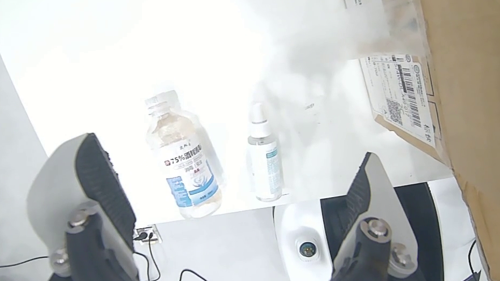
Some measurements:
How wide should I open the fingers to get around the slim spray bottle? (Unit: m)

In reality, the slim spray bottle is 0.044 m wide.

Along its longest axis, how long is the slim spray bottle? (Unit: m)

In real life, the slim spray bottle is about 0.141 m long.

Give me the range from the camera to the slim spray bottle. (Unit: m)

The picture puts the slim spray bottle at a depth of 0.348 m.

